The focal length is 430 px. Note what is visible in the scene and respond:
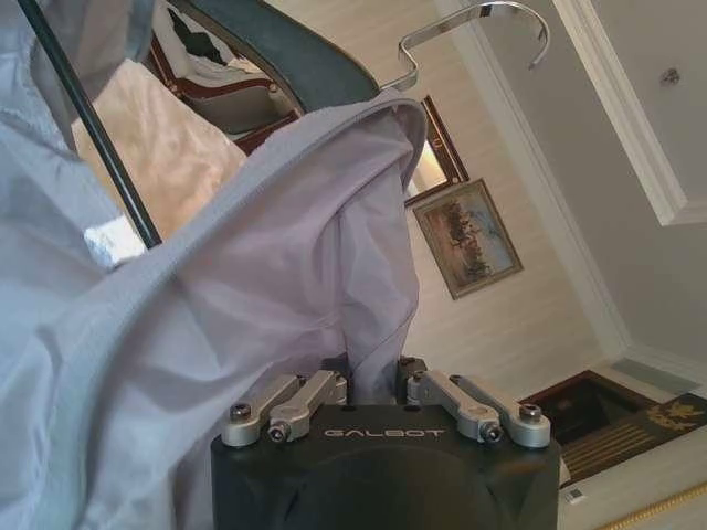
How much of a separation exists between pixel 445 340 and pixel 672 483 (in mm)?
1733

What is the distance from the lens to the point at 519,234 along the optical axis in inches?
137.47

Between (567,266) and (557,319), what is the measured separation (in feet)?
1.437

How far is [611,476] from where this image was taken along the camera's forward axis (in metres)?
2.226

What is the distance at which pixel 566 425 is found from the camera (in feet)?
10.866

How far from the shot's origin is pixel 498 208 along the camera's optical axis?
3493 mm

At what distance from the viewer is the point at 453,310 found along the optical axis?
11.552 feet

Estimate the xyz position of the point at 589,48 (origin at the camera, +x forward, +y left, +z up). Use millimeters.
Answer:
(2451, -1382, 1263)

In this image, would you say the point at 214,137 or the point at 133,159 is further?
the point at 214,137

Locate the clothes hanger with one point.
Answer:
(291, 57)

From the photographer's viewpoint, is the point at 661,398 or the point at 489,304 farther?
the point at 489,304

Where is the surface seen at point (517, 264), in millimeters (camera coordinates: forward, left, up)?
(3487, -1368, 28)

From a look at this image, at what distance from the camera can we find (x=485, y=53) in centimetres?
345.5

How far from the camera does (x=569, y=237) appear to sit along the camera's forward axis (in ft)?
11.406

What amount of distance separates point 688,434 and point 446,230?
78.21 inches

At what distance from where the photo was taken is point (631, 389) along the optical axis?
9.551 feet

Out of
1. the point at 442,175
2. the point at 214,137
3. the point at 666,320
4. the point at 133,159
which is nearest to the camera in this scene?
the point at 133,159

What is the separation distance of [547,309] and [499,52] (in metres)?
2.064
